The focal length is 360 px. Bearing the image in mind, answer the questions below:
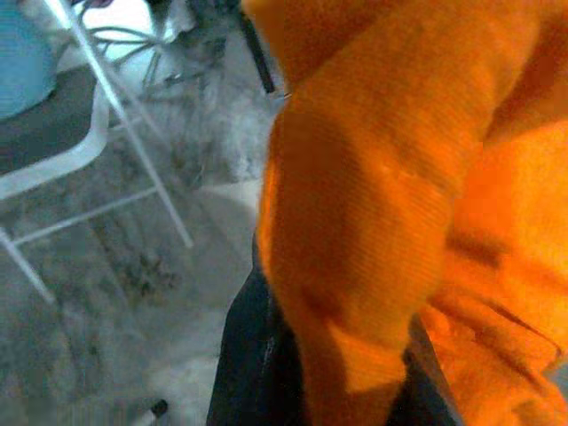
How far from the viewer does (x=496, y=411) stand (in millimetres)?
89

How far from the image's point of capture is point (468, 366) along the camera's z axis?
0.307 feet

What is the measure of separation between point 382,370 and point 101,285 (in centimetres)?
102.3

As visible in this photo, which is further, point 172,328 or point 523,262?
point 172,328

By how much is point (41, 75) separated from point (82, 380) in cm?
68.0

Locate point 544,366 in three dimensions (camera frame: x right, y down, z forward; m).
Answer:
(0.068, 0.041, 0.094)

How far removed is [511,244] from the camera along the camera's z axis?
0.290ft

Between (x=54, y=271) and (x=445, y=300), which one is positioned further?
(x=54, y=271)

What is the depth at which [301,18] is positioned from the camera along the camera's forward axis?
0.199 feet

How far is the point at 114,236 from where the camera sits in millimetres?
1015

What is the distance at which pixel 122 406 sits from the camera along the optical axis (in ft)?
2.586

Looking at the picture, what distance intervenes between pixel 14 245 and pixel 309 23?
1.050 metres

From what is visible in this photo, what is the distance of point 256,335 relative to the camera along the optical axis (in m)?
0.062

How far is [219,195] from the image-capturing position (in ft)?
3.385

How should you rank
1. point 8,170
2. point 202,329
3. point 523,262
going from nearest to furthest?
1. point 523,262
2. point 8,170
3. point 202,329

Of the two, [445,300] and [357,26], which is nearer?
[357,26]

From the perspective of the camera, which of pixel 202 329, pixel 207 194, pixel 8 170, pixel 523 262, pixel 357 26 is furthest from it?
pixel 207 194

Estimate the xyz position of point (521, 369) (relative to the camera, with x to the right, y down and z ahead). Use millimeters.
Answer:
(62, 42, 95)

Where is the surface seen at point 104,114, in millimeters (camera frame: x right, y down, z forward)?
(-380, -202, 741)

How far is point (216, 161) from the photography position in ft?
3.665

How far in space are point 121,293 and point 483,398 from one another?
3.157 ft

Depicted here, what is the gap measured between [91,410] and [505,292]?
0.957 metres

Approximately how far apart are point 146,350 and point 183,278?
18.3 cm
